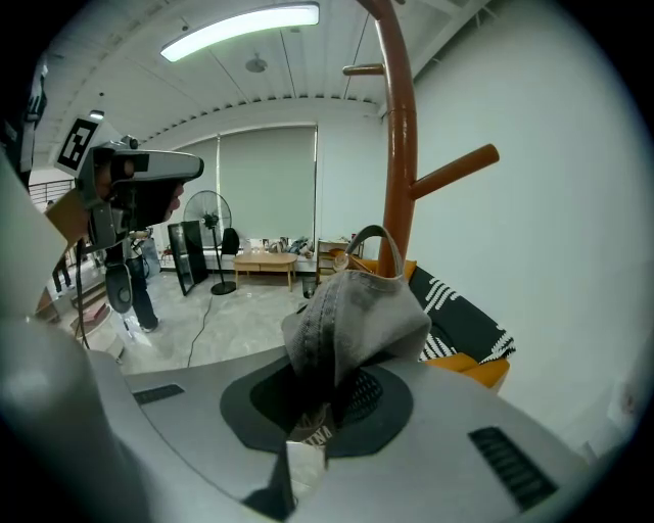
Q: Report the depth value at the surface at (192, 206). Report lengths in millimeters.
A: 1639mm
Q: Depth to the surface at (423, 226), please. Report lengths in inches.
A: 53.6in
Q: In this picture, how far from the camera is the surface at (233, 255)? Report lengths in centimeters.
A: 252.8cm
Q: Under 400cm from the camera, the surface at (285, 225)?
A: Yes
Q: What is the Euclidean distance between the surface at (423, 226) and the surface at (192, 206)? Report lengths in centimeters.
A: 280.0cm
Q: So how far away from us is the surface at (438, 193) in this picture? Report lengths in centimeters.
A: 111.5cm
